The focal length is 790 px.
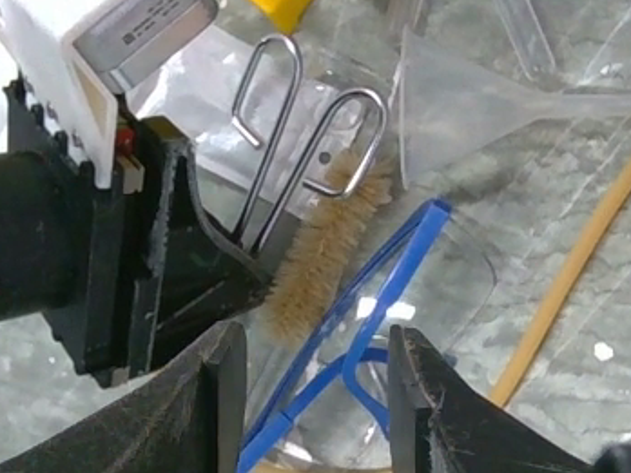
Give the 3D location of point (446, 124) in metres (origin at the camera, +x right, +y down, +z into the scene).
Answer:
(0.056, -0.048, 0.334)

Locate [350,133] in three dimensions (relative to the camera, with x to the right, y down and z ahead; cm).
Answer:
(1.6, -4.6, 35.4)

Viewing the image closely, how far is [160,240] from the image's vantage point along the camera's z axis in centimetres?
27.1

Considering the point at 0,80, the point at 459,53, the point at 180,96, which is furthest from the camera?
the point at 0,80

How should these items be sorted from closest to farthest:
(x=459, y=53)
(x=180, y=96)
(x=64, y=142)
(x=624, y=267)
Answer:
(x=64, y=142) < (x=624, y=267) < (x=459, y=53) < (x=180, y=96)

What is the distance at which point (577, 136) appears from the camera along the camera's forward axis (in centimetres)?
30.9

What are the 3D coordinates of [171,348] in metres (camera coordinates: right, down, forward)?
(-0.057, 0.045, 0.314)

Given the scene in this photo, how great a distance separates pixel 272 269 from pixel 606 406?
15.4 cm

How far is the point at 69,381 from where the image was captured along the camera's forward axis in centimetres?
42.5

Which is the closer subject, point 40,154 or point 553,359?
point 40,154

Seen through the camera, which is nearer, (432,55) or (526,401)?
(526,401)

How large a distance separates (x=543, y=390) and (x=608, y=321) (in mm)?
38

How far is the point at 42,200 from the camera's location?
25.7cm

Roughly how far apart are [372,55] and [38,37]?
0.536 ft

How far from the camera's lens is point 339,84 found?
35.7 cm

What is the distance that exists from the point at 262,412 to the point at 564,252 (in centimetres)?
15.3

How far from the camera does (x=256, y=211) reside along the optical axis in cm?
37.1

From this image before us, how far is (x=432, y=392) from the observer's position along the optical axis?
108 mm

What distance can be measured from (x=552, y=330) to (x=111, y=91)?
0.190 metres

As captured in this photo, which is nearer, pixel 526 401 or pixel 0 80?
pixel 526 401

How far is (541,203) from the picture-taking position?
314 mm

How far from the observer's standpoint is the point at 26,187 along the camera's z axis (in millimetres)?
255

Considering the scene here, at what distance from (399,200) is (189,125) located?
10.3 cm
